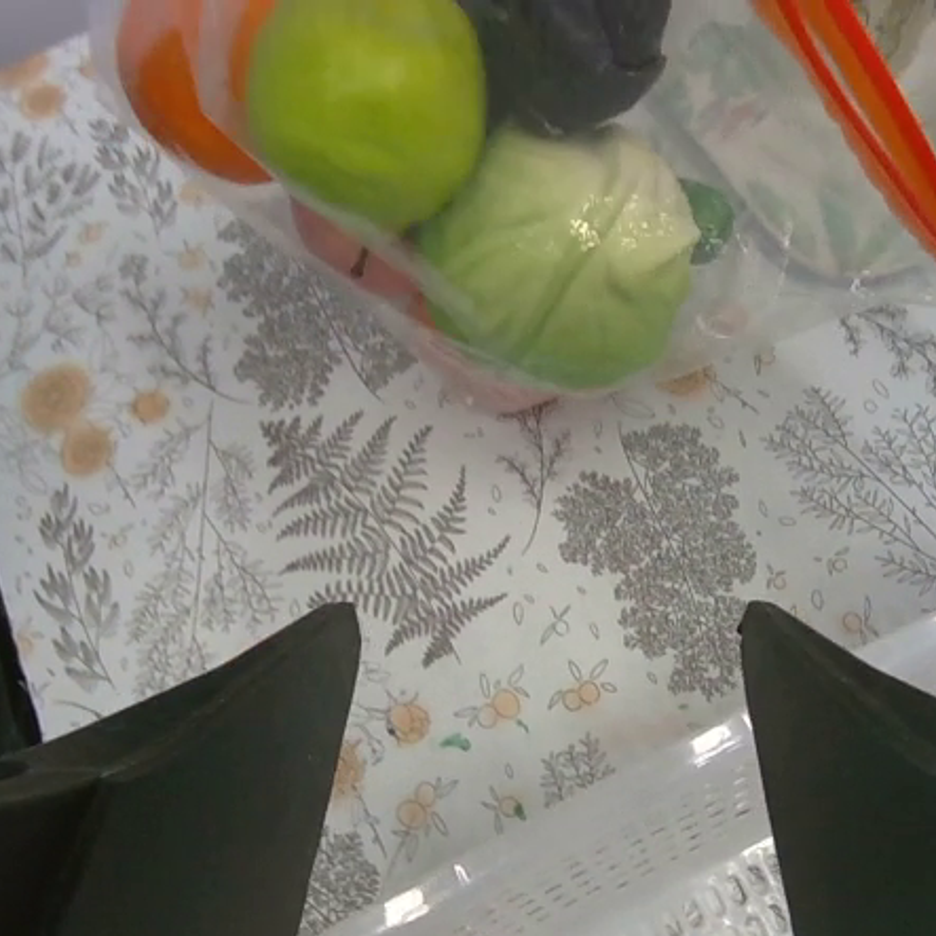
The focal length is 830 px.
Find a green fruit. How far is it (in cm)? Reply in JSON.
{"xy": [368, 110], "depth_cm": 22.9}
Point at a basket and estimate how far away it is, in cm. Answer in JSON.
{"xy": [641, 907], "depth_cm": 33.2}
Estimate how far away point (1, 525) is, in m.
0.418
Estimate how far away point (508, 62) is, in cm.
24.3
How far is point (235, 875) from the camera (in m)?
0.095
